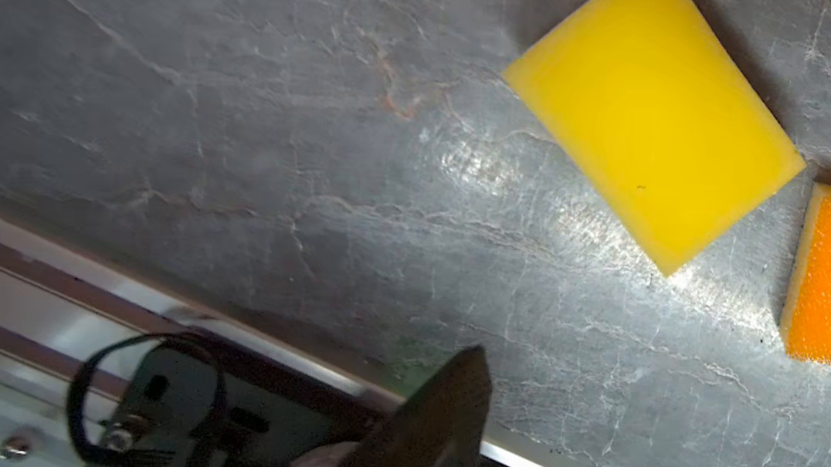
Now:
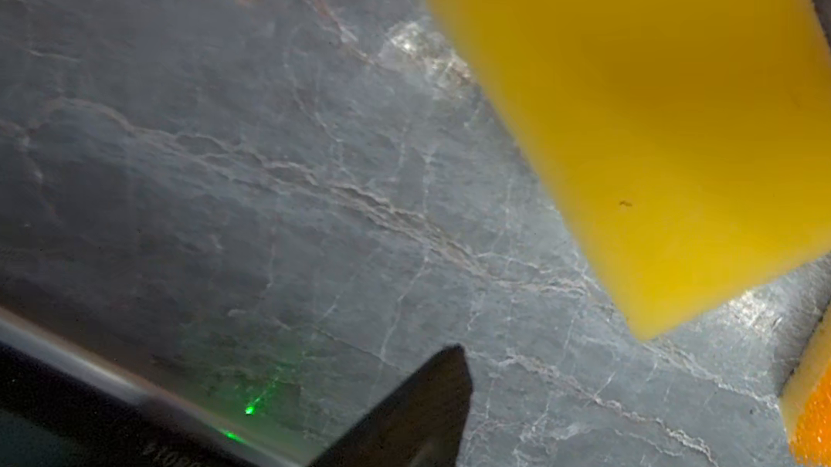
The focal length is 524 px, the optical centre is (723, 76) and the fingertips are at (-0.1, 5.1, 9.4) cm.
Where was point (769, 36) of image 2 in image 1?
[704, 73]
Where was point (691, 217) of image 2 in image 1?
[681, 188]
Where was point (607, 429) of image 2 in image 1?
[662, 370]
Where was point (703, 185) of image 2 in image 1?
[684, 167]
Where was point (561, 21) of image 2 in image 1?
[590, 89]
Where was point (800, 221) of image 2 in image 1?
[747, 179]
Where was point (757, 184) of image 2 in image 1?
[716, 160]
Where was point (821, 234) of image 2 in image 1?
[764, 188]
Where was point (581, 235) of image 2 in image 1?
[619, 213]
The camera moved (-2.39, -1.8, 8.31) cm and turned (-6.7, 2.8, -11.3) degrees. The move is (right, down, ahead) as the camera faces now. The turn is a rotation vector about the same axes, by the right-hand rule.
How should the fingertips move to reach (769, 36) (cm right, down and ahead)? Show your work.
Match in image 1: (704, 73)
Lens distortion: small
Corrected for the turn = (704, 73) rotated by (6.7, -2.8, 11.3) degrees = (685, 5)
Shift in x = 685 - 769 = -84 px
Pixels from centre = 685 - 723 = -38 px
Depth = (focal length * move right - pixels from centre * move ahead) / shift = (524 * (-2.39) - (-38) * 8.31) / (-84) = (-1252.36 - (-315.78)) / (-84) = -936.58 / (-84) = 11.1 cm
Right of the camera = (x - centre x) * depth / focal length = (769 - 723) * 11.1 / 524 = 1.0 cm
Down from the camera = (y - centre y) * depth / focal length = (36 - 76) * 11.1 / 524 = -0.8 cm
Offset = (right, down, depth) - fingertips = (1.0, -0.8, 11.1) - (-0.1, 5.1, 9.4) = (1.1, -5.9, 1.7) cm
Between the fingers? no
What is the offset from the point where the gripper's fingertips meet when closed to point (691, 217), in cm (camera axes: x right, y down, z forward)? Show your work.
Match in image 1: (681, 188)
Lens distortion: small
Corrected for the turn = (681, 188) rotated by (6.7, -2.8, 11.3) degrees = (641, 113)
Shift in y = 113 - 217 = -104 px
Pixels from centre = 113 - 76 = 37 px
Depth = (focal length * move down - pixels from centre * move ahead) / shift = (524 * (-1.8) - 37 * 8.31) / (-104) = (-943.2 - 307.47) / (-104) = -1250.67 / (-104) = 12.0 cm
Right of the camera ~ -0.7 cm
Down from the camera ~ 3.0 cm
Offset = (right, down, depth) - fingertips = (-0.7, 3.0, 12.0) - (-0.1, 5.1, 9.4) = (-0.6, -2.1, 2.6) cm
Between the fingers? no
